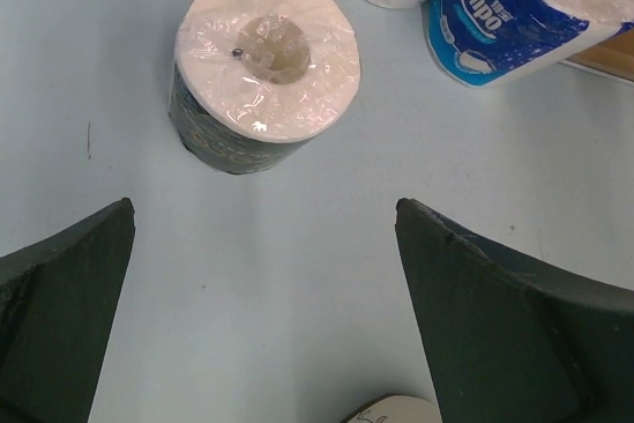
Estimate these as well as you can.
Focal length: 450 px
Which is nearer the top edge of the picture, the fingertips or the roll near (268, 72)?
The roll near (268, 72).
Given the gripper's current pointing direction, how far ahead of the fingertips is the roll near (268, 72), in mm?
99 mm.
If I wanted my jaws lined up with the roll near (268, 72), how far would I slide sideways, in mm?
Right by 2 mm.
